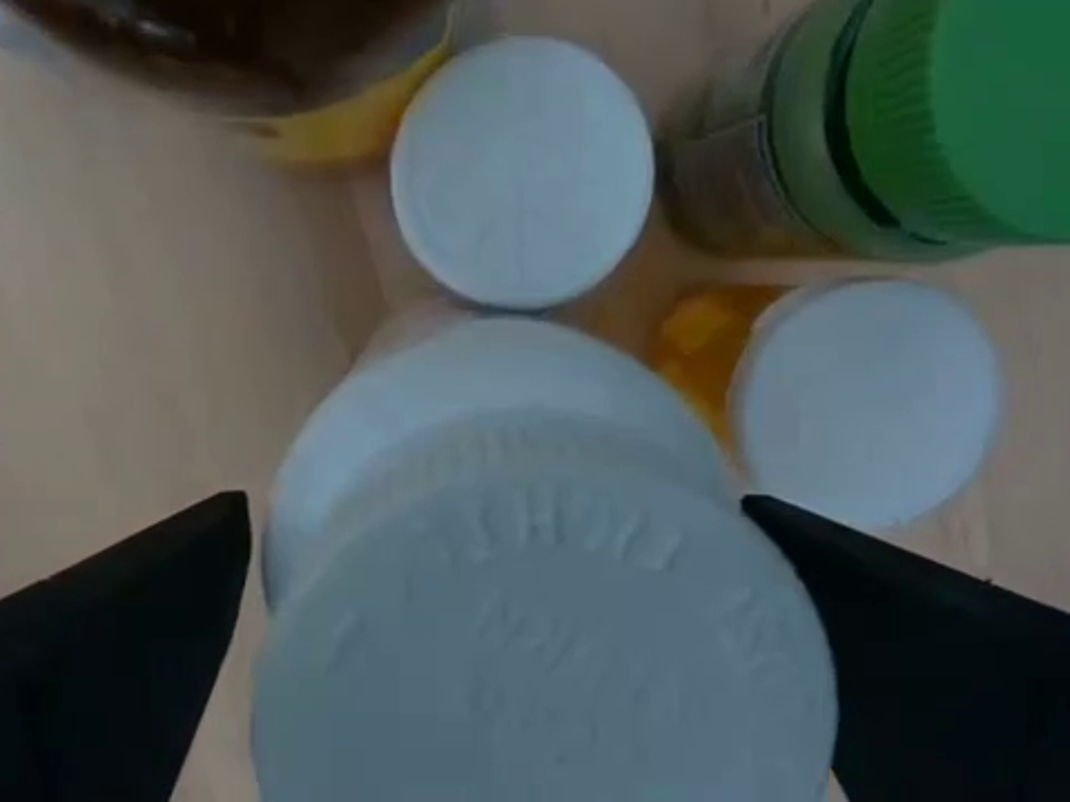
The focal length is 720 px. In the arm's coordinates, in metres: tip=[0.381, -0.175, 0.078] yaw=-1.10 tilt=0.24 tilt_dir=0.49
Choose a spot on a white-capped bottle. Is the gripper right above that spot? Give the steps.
White-capped bottle: pixel (549, 649)
Where the gripper would land: (508, 534)
Error right in the image ≈ -0.002 m
Error up in the image ≈ 0.005 m (measured parallel to the ground, though from here the point appears below the landing spot)
Image right, in the arm's axes = (cos(yaw), sin(yaw)) = (cos(-1.10), sin(-1.10)) = (0.454, -0.891)
Image up, in the arm's axes = (-sin(yaw), cos(yaw)) = (0.891, 0.454)
Move = error right * image right + error up * image up = -0.002 * (0.454, -0.891) + 0.005 * (0.891, 0.454) = (0.004, 0.004) m
New position = tip + move = (0.381, -0.175) + (0.004, 0.004) = (0.385, -0.171) m
Length of the move = sqrt(0.004^2 + 0.004^2) = 0.006 m
Lined up (within 0.02 m)? 0.006 < 0.02, so yes
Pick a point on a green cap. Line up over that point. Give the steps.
Green cap: pixel (995, 112)
Where the gripper would land: (508, 534)
Error right in the image ≈ 0.060 m
Error up in the image ≈ 0.058 m
Image right, in the arm's axes = (cos(yaw), sin(yaw)) = (cos(-1.10), sin(-1.10)) = (0.454, -0.891)
Image up, in the arm's axes = (-sin(yaw), cos(yaw)) = (0.891, 0.454)
Move = error right * image right + error up * image up = 0.060 * (0.454, -0.891) + 0.058 * (0.891, 0.454) = (0.079, -0.027) m
New position = tip + move = (0.381, -0.175) + (0.079, -0.027) = (0.460, -0.202) m
Length of the move = sqrt(0.079^2 + (-0.027)^2) = 0.083 m
Lined up already (within 0.02 m)? 0.083 >= 0.02, so no
